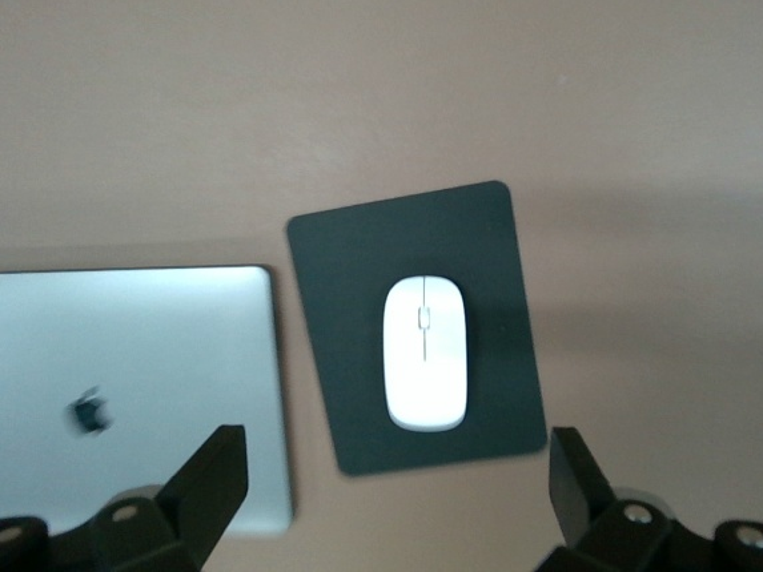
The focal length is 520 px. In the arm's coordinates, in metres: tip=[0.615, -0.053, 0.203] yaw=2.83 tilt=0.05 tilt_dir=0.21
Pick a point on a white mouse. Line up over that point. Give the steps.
White mouse: pixel (424, 335)
Spot straight below the gripper: (428, 317)
Error right in the picture ≈ -0.003 m
Error up in the picture ≈ -0.013 m
Picture right, in the arm's axes = (cos(yaw), sin(yaw)) = (cos(2.83), sin(2.83)) = (-0.952, 0.307)
Picture up, in the arm's axes = (-sin(yaw), cos(yaw)) = (-0.307, -0.952)
Move = error right * picture right + error up * picture up = -0.003 * (-0.952, 0.307) + (-0.013) * (-0.307, -0.952) = (0.007, 0.011) m
Goal = tip + move = (0.615, -0.053) + (0.007, 0.011) = (0.622, -0.042) m
Distance to move = sqrt(0.007^2 + 0.011^2) = 0.013 m
Lined up before the move (within 0.02 m)? 0.013 < 0.02, so yes
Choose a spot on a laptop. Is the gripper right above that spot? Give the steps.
Laptop: pixel (125, 365)
Spot straight below the gripper: (428, 317)
Error right in the picture ≈ -0.227 m
Error up in the picture ≈ -0.038 m
Picture right, in the arm's axes = (cos(yaw), sin(yaw)) = (cos(2.83), sin(2.83)) = (-0.952, 0.307)
Picture up, in the arm's axes = (-sin(yaw), cos(yaw)) = (-0.307, -0.952)
Move = error right * picture right + error up * picture up = -0.227 * (-0.952, 0.307) + (-0.038) * (-0.307, -0.952) = (0.228, -0.034) m
Goal = tip + move = (0.615, -0.053) + (0.228, -0.034) = (0.843, -0.087) m
Distance to move = sqrt(0.228^2 + (-0.034)^2) = 0.231 m
Lined up (within 0.02 m)? 0.231 >= 0.02, so no
